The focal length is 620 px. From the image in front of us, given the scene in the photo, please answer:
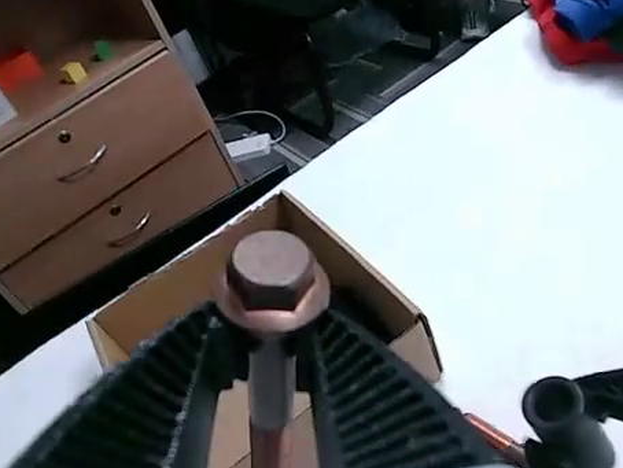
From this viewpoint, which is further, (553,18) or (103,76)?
(103,76)

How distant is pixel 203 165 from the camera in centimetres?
130.7

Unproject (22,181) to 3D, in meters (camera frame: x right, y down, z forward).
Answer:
(-0.521, -0.094, 1.104)

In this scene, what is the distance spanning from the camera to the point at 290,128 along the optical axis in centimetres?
191.6

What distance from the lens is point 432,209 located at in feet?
1.429

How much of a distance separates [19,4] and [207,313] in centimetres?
134.6

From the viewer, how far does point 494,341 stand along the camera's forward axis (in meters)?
0.347

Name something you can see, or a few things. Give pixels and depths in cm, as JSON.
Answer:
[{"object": "copper bolt", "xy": [275, 279], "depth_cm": 11.7}, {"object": "cardboard box", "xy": [391, 291], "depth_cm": 32.5}]

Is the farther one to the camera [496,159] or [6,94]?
[6,94]

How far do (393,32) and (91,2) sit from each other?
1156 millimetres

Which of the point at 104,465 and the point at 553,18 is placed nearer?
the point at 104,465

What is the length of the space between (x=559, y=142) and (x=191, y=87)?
0.896 m

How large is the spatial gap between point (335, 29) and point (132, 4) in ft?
4.173

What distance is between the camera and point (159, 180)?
1.262 metres

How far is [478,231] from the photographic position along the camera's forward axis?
1.336 feet

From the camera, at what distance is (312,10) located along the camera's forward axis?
1.617m

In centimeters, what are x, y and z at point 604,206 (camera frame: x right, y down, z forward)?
(18.0, -1.7, 38.7)

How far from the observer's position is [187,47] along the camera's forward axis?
2.053m
